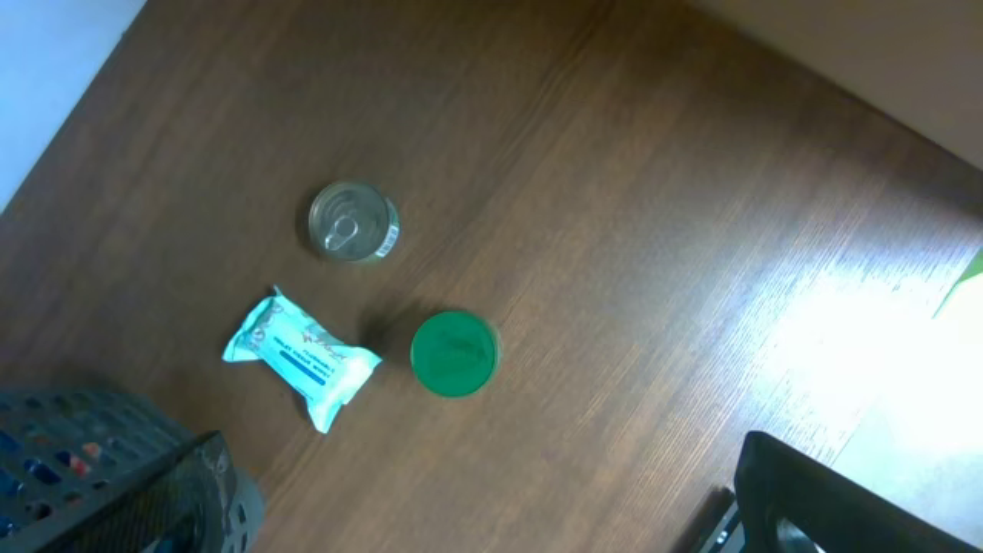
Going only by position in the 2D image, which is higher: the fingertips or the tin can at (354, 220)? The tin can at (354, 220) is higher in the 2D image.
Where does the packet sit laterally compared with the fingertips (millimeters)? It's 143 millimeters left.
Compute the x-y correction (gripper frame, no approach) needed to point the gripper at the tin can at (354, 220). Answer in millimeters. You'd move 122 millimeters left and 69 millimeters down.
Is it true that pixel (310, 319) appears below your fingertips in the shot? No.
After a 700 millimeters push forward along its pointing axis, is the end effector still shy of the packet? no
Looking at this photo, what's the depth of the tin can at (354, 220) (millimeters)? I'd estimate 447 millimeters.
